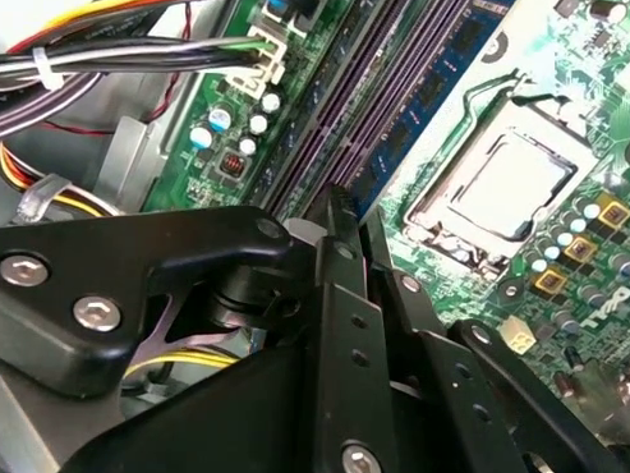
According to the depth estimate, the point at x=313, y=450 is 6.5cm from the camera.
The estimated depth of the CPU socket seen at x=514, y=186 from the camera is 19.3cm.
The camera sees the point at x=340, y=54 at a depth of 16.3cm.
